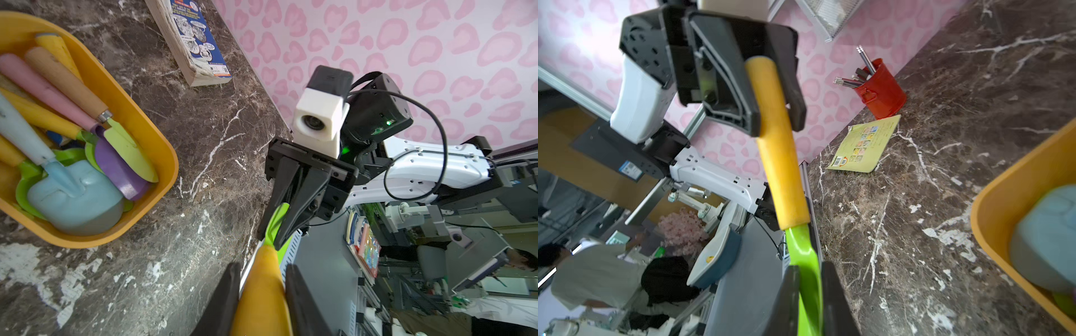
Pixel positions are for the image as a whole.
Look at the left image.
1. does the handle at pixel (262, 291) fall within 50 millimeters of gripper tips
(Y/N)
Y
